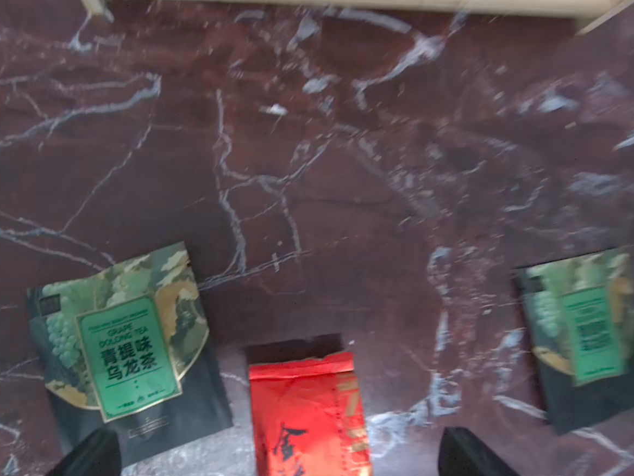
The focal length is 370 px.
Prompt: What depth would a depth sensor at the camera report for the red tea bag at x=309, y=425?
Response: It's 17.6 cm away.

Prompt: In the left-right direction, how far is the red tea bag at x=309, y=425 from the fingers?
Response: Something like 1.5 cm to the right.

